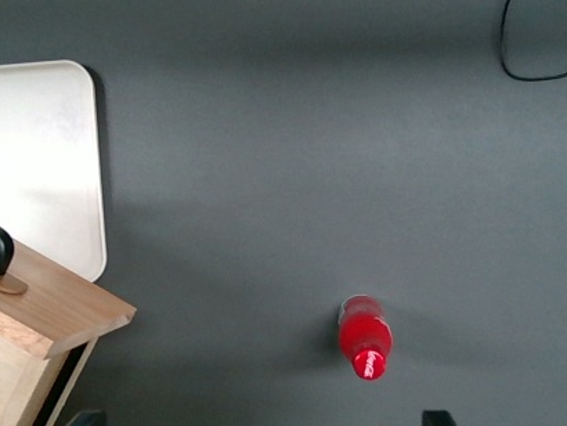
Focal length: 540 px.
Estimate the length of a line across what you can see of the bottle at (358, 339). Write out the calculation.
True size ≈ 5.1 cm
Endpoints: (341, 346), (389, 328)
Size in the image = √((389 − 341)² + (346 − 328)²) = 51 px
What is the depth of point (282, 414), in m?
0.648
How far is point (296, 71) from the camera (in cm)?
61.4
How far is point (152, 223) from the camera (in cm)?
64.0
